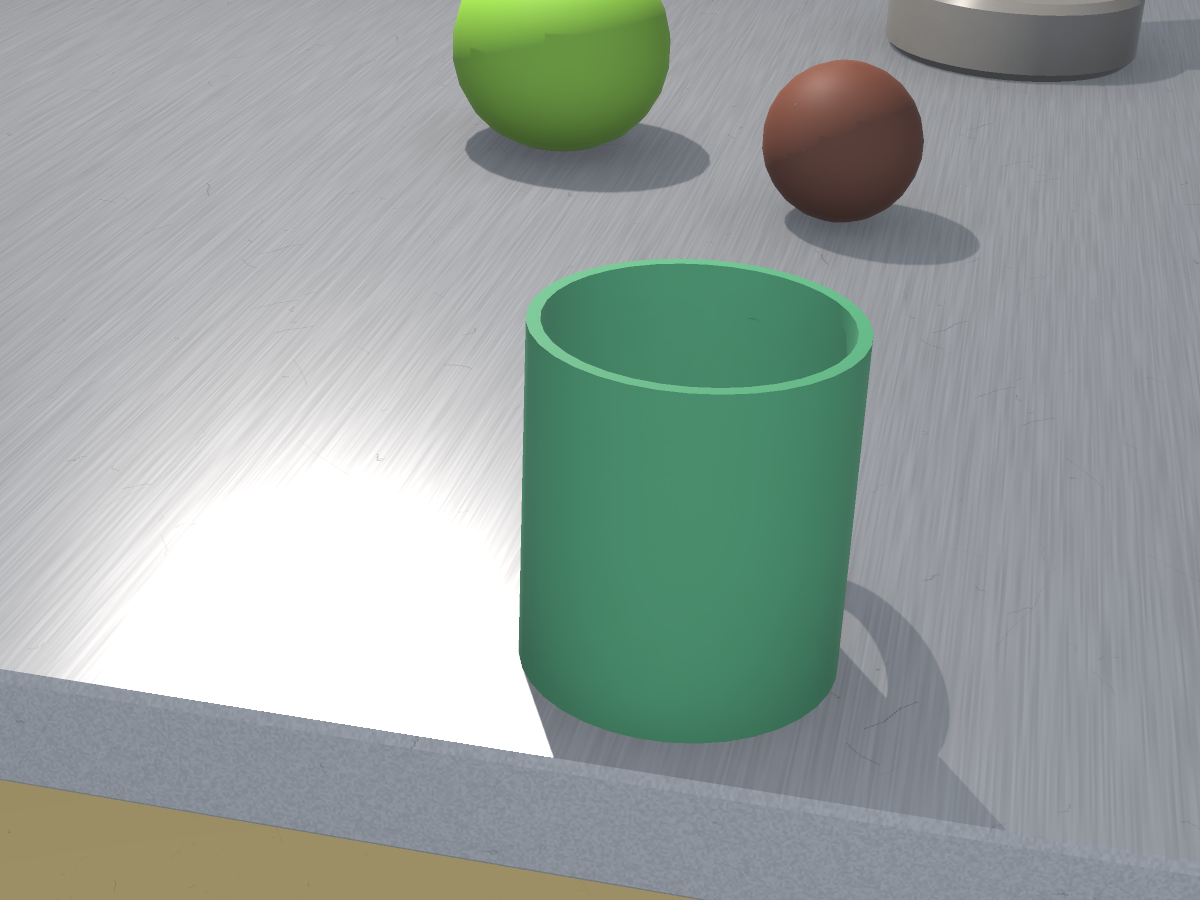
Q1. Which is closer to where the photo was taken from, the mug at pixel column 688, row 495 or the ball at pixel column 843, row 141? Answer in a sentence.
A1. Of the mug at pixel column 688, row 495 and the ball at pixel column 843, row 141, the lower depth value goes to the mug.

Q2. Which is further into the scene, the surface at column 784, row 606 or the surface at column 516, row 435? Answer in a sentence.
A2. Between the surface at column 784, row 606 and the surface at column 516, row 435, the greater distance from the camera belongs to the surface at column 516, row 435.

Q3. What is the Euclidean distance between the mug at pixel column 688, row 495 and the ball at pixel column 843, row 141? Give it in m. Answer in a sentence.
A3. The segment joining the mug at pixel column 688, row 495 and the ball at pixel column 843, row 141 has a length of 0.310m.

